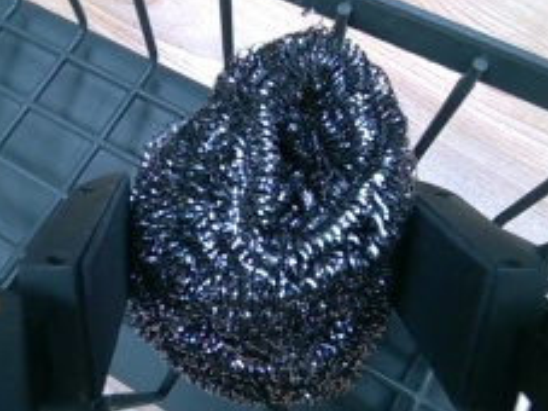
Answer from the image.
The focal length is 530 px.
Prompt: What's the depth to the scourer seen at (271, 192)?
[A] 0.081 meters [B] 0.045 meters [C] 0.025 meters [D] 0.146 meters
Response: A

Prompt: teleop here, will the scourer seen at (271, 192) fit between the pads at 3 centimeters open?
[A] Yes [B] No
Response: B

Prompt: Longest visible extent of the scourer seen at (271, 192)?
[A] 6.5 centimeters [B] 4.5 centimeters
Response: A

